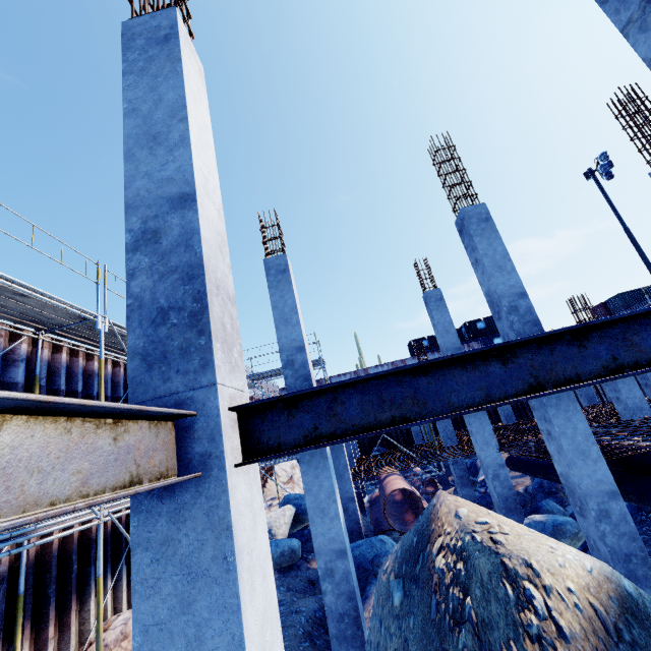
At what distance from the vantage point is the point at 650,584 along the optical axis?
212 inches

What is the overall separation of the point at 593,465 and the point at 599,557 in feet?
5.30

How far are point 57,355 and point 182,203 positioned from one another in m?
7.75

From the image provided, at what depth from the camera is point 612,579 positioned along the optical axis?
269 cm

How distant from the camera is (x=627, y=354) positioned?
212 cm

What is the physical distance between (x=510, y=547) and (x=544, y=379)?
1.90 meters

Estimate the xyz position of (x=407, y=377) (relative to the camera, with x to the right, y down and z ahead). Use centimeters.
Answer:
(56, 36, 224)

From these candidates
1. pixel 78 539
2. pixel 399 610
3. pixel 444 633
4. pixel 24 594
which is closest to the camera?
pixel 444 633

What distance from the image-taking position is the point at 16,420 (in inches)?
44.1

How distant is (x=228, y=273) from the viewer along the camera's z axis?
2922 millimetres

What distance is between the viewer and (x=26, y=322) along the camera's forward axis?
6.91 metres

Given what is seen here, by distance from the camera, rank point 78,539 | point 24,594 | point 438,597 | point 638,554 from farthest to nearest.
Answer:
point 78,539
point 24,594
point 638,554
point 438,597

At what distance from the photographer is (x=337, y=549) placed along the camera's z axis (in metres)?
6.05

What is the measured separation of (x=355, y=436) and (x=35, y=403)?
155 centimetres

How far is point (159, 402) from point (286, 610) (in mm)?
7223

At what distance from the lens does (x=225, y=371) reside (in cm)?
229

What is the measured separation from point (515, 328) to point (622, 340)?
5.18 metres

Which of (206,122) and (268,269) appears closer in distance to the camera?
(206,122)

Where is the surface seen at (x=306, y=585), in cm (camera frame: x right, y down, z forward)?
(-48, 662, 829)

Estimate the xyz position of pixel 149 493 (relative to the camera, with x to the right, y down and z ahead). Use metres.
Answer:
(-1.05, 1.00, 1.94)

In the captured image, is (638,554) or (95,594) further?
(95,594)

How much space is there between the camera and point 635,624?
8.23 ft

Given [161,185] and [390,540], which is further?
[390,540]
